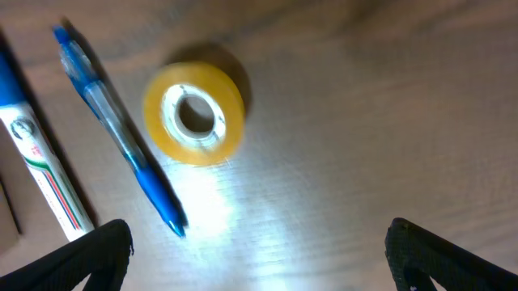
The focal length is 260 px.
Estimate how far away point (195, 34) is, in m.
0.141
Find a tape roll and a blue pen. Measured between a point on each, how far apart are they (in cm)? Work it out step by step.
Tape roll: pixel (188, 80), depth ≈ 13.5 cm
Blue pen: pixel (89, 85), depth ≈ 14.5 cm
Difference in the image plane ≈ 5.8 cm
Depth difference = 14.5 - 13.5 = 1.0 cm
Total distance = √(difference in the image plane² + depth difference²) = √(5.8² + 1.0²) = 5.9 cm
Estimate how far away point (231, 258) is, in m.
0.197
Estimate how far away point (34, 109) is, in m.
0.156
